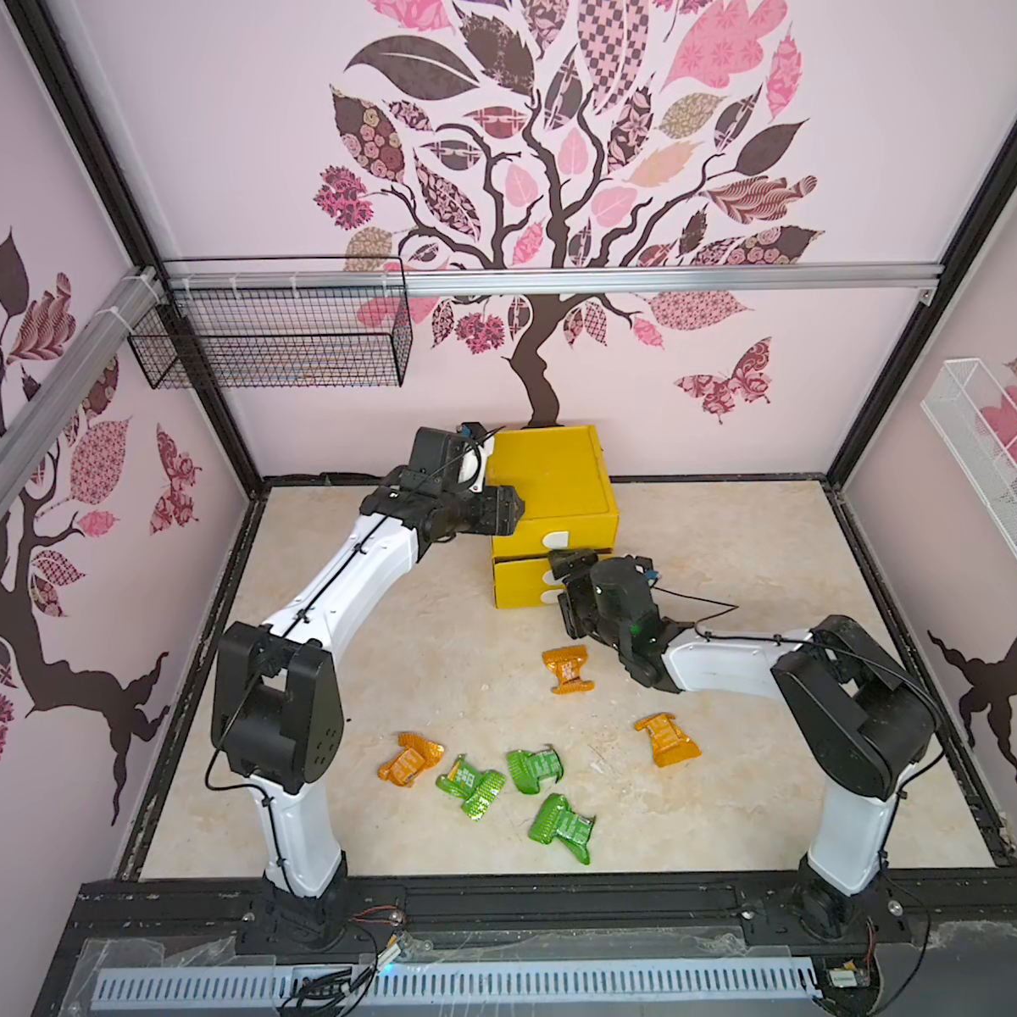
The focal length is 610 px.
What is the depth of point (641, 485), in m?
1.249
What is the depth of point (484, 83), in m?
0.781
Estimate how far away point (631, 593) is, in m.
0.725
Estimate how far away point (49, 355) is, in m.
0.738
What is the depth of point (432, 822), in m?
0.834
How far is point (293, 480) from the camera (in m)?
1.265
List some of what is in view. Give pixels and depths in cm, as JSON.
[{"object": "black base frame", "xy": [965, 945], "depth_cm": 73.2}, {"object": "white slotted cable duct", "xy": [783, 978], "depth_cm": 71.6}, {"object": "black wire basket", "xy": [211, 324], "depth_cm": 107.0}]
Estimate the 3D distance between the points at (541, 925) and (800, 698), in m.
0.467
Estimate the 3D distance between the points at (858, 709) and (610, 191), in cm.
75.0
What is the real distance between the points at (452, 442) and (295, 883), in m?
0.492
